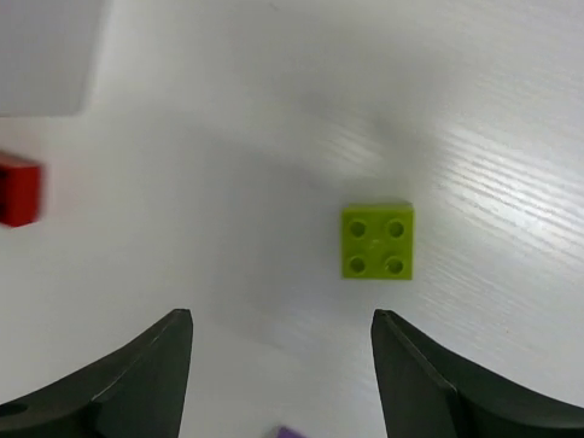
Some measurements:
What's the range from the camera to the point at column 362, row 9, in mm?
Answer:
205 millimetres
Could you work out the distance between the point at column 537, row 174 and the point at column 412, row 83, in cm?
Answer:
6.6 centimetres
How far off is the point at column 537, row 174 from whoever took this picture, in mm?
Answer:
203 millimetres
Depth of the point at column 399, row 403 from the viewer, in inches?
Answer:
4.4 inches
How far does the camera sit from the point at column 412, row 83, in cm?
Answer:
20.7 centimetres
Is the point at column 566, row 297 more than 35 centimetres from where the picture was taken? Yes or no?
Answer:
no
